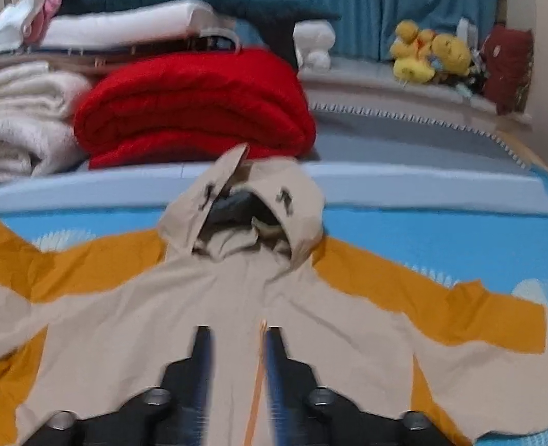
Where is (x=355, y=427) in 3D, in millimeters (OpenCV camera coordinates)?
(22, 49, 65)

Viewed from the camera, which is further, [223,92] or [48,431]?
[223,92]

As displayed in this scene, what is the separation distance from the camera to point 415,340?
33.2 cm

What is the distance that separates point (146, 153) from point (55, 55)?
0.41 meters

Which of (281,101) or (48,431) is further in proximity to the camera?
(281,101)

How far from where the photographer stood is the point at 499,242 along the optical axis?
51.7cm

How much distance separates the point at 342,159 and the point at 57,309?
67.7 centimetres

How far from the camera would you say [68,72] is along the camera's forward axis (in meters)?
0.64

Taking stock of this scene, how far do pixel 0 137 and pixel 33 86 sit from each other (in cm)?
17.4

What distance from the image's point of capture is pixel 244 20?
0.73m

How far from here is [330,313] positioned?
1.242 ft

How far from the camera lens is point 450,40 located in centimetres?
94.6

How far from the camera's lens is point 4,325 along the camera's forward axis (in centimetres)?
28.8

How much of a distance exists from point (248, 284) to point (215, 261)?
6.4 centimetres

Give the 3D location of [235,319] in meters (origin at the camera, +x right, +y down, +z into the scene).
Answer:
(-0.045, 0.116, 0.368)

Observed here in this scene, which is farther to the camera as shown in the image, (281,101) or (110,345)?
(281,101)

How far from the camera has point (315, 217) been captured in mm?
432

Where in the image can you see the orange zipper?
[257, 382]
